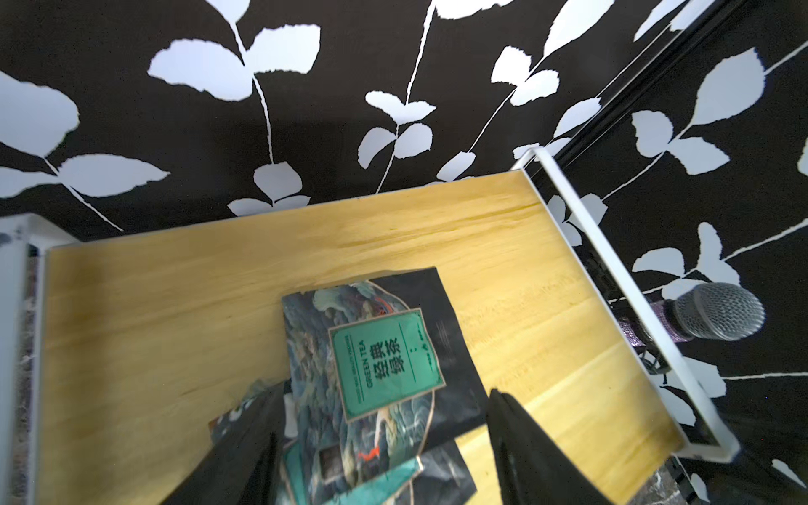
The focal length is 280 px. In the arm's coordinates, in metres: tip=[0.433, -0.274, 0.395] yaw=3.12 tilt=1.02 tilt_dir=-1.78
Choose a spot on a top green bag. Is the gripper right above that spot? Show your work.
Top green bag: pixel (384, 362)
Going straight down, the gripper lands at: (376, 408)
Error right in the picture ≈ 0.004 m
Error up in the picture ≈ 0.018 m
Picture right, in the arm's axes = (cos(yaw), sin(yaw)) = (cos(3.12), sin(3.12)) = (-1.000, 0.022)
Picture up, in the arm's axes = (-sin(yaw), cos(yaw)) = (-0.022, -1.000)
Move = error right · picture right + error up · picture up = 0.004 · (-1.000, 0.022) + 0.018 · (-0.022, -1.000) = (-0.004, -0.018) m
New position = tip + move = (0.433, -0.274) + (-0.004, -0.018) = (0.429, -0.292) m
Length of the move = √((-0.004)² + (-0.018)²) = 0.018 m
Lined up (within 0.02 m)? 0.018 < 0.02, so yes
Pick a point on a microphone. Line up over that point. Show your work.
Microphone: pixel (718, 311)
Going straight down, the gripper lands at: (376, 408)
Error right in the picture ≈ 0.321 m
Error up in the picture ≈ 0.075 m
Picture right, in the arm's axes = (cos(yaw), sin(yaw)) = (cos(3.12), sin(3.12)) = (-1.000, 0.022)
Picture up, in the arm's axes = (-sin(yaw), cos(yaw)) = (-0.022, -1.000)
Move = error right · picture right + error up · picture up = 0.321 · (-1.000, 0.022) + 0.075 · (-0.022, -1.000) = (-0.323, -0.068) m
New position = tip + move = (0.433, -0.274) + (-0.323, -0.068) = (0.110, -0.342) m
Length of the move = √((-0.323)² + (-0.068)²) = 0.330 m
Lined up to begin with (within 0.02 m)? 0.330 ≥ 0.02, so no
